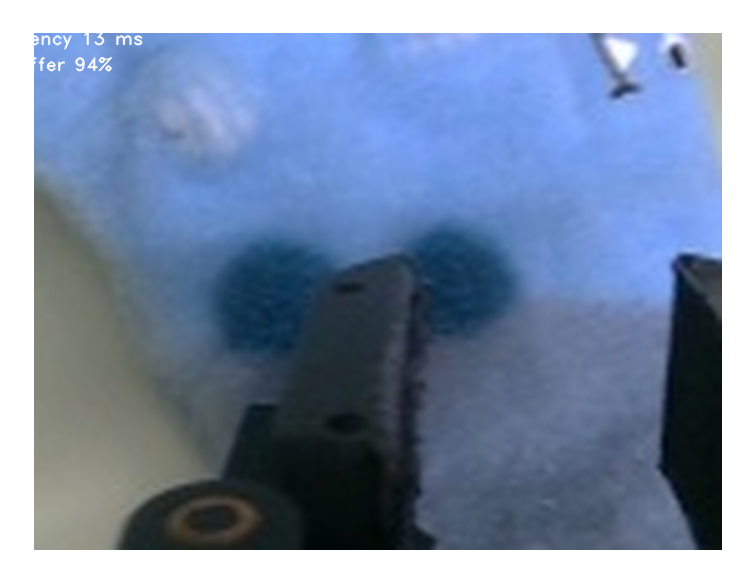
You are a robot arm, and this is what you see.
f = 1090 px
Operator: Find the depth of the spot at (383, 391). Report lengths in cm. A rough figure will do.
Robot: 8
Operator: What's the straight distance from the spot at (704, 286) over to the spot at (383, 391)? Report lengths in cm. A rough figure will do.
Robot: 3
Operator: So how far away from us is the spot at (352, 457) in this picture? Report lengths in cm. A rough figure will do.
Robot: 7
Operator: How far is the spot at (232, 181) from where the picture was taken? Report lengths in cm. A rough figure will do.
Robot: 12
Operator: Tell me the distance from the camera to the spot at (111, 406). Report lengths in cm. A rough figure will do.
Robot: 14
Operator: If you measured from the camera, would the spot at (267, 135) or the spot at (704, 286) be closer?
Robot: spot at (704, 286)
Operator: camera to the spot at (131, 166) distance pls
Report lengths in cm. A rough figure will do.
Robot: 12
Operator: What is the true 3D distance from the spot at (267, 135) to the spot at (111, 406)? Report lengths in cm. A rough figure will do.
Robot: 4
